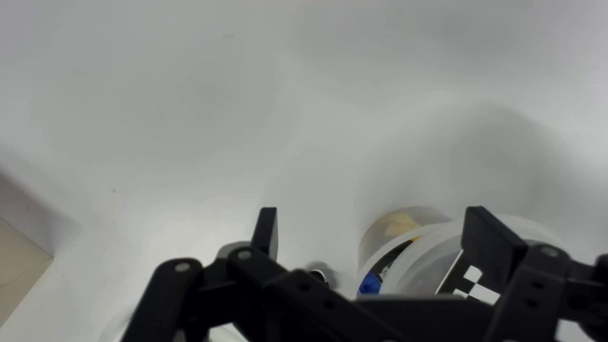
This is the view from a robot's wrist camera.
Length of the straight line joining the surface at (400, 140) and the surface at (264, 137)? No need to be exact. Approx. 10 cm.
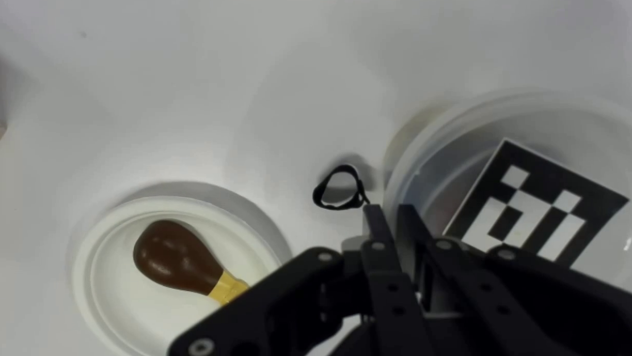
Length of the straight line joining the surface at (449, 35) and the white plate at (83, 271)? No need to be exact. Approx. 28 cm.
